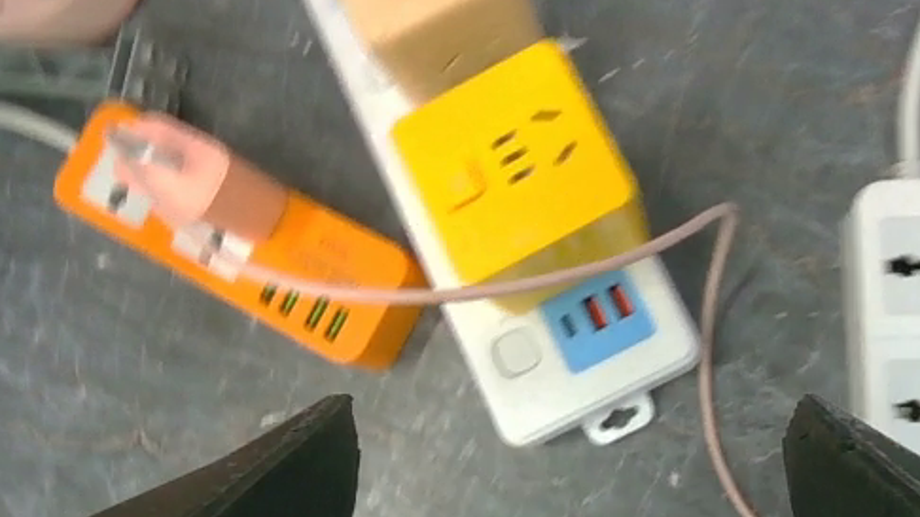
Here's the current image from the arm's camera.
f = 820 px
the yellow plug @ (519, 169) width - 6 cm
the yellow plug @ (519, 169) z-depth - 24 cm
